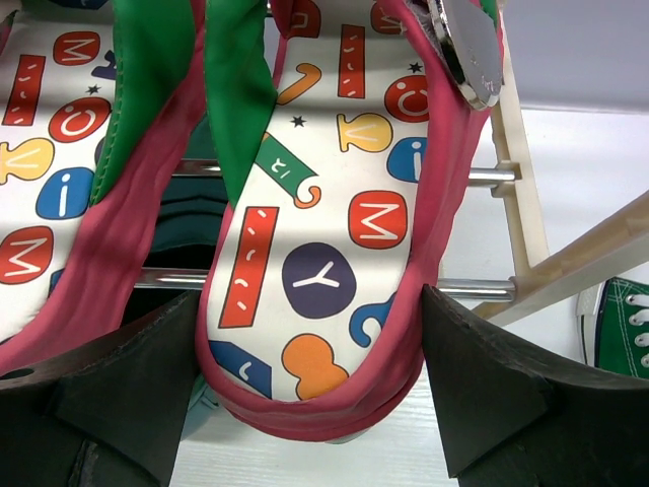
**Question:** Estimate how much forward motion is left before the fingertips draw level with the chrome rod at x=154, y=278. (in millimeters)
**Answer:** About 18 mm.

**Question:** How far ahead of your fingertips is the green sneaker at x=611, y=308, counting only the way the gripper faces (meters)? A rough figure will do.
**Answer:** 0.09 m from the fingertips.

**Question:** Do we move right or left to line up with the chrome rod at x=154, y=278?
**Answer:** Pretty sure it's left.

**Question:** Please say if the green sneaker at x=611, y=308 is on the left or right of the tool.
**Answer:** Hmm, right.

